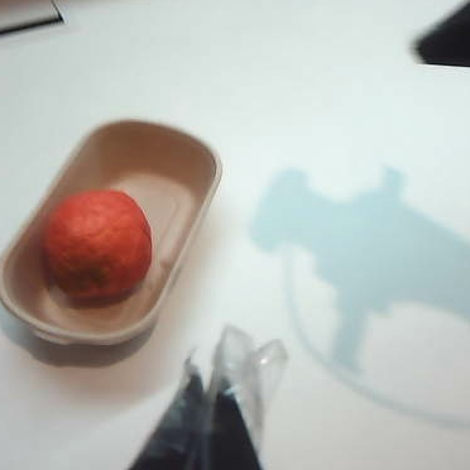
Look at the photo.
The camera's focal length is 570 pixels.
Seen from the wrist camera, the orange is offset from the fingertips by 4.0 inches to the left.
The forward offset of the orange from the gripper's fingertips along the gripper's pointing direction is 9.6 inches.
